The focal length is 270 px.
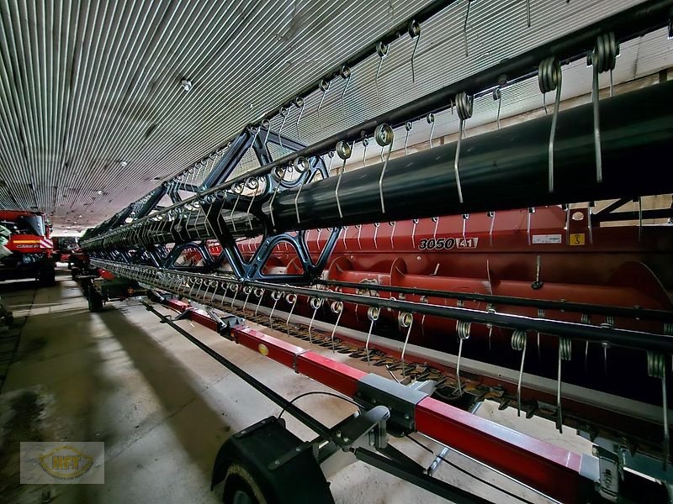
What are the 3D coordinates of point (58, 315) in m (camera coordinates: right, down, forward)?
(-4.76, 1.09, 4.55)

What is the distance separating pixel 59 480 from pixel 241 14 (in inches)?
115

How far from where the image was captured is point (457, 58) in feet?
7.00

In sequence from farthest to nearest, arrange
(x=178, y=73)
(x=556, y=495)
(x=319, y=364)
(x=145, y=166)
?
(x=145, y=166) > (x=178, y=73) > (x=319, y=364) > (x=556, y=495)

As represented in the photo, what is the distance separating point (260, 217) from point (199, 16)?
5.12 feet

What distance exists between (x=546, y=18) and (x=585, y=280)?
1.74 m

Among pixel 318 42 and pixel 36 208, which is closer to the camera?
pixel 318 42

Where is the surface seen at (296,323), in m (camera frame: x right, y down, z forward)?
(-0.28, 0.50, 1.85)

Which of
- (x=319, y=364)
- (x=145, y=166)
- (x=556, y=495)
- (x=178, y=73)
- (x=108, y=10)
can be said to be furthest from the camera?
(x=145, y=166)

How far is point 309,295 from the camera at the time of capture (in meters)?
1.44

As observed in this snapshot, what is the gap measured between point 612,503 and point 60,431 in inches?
104

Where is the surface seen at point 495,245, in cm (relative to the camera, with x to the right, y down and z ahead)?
(118, -5, 198)

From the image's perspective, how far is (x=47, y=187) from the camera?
6484 millimetres

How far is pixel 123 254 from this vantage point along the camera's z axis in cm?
560

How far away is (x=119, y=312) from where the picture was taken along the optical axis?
4680mm

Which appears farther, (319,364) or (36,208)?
(36,208)

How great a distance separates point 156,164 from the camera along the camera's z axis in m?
4.76

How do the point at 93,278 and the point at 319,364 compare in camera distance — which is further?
the point at 93,278

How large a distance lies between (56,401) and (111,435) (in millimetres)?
804

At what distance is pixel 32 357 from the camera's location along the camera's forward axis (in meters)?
2.82

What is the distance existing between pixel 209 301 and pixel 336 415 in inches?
60.6

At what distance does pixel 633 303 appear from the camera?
4.33 ft

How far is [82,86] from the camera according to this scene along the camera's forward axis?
261 cm
